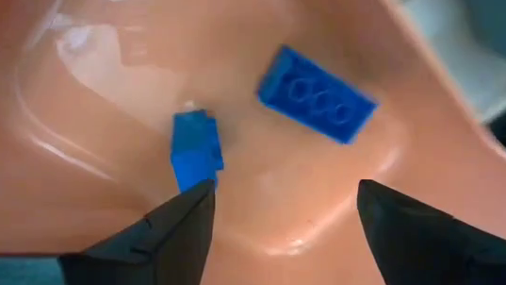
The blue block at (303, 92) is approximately 31 mm in width.
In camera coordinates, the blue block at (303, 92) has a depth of 168 mm.
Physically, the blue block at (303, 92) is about 65 mm in length.
